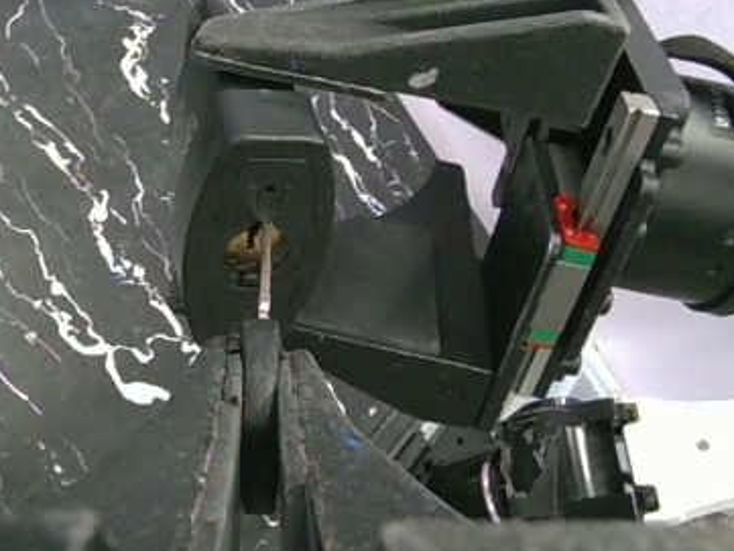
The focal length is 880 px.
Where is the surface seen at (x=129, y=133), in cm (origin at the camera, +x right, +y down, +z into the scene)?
(-14.3, -8.5, 51.5)

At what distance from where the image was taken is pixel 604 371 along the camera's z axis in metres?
0.803

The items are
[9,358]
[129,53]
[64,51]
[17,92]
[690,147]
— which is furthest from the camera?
[129,53]

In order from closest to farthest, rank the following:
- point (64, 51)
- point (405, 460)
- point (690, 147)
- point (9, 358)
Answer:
point (690, 147), point (9, 358), point (64, 51), point (405, 460)

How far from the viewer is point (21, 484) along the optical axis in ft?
1.287

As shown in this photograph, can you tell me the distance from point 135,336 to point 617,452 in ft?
0.867

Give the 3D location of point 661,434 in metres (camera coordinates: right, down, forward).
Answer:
(0.153, 0.083, 0.480)

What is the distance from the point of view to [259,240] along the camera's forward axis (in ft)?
0.578

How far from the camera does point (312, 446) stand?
0.324 ft

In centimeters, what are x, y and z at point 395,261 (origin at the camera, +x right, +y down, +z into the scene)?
(0.7, -0.4, 23.6)

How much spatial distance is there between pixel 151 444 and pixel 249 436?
0.072ft

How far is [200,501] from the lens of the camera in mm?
82

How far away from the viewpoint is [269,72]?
17.1cm

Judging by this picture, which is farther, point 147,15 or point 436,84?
point 147,15

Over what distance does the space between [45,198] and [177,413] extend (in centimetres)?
38.4

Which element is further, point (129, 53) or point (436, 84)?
point (129, 53)

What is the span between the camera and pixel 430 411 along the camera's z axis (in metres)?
0.222

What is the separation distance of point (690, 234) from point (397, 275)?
70 millimetres

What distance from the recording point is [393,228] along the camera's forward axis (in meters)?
0.247

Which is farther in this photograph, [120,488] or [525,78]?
[525,78]

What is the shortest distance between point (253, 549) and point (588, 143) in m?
0.339

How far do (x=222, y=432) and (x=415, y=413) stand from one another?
0.124 m

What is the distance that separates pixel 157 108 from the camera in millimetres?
540
